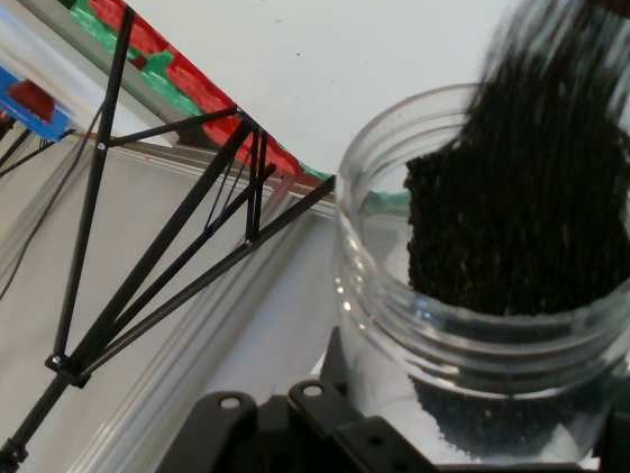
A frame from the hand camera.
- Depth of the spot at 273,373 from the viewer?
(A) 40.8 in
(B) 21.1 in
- A
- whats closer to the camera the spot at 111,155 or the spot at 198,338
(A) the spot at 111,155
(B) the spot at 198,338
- B
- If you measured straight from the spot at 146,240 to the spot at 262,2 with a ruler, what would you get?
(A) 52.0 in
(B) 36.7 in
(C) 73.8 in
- A
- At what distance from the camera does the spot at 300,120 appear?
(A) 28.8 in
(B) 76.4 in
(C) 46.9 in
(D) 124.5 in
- A
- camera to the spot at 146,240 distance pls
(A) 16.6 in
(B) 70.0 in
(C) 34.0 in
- B
